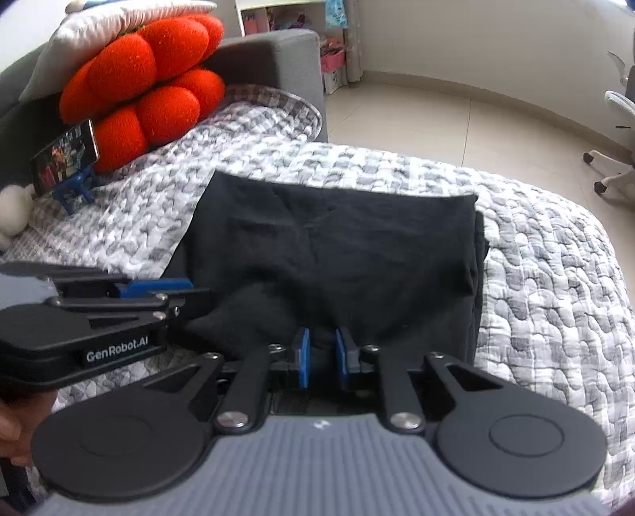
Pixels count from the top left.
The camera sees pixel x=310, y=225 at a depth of 23.6 cm.
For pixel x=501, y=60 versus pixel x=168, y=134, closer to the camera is pixel x=168, y=134.
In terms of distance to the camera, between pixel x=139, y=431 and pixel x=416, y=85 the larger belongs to pixel x=416, y=85.
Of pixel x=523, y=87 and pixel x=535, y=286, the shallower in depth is pixel x=535, y=286.
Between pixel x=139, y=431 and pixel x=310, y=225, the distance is 20.4 cm.
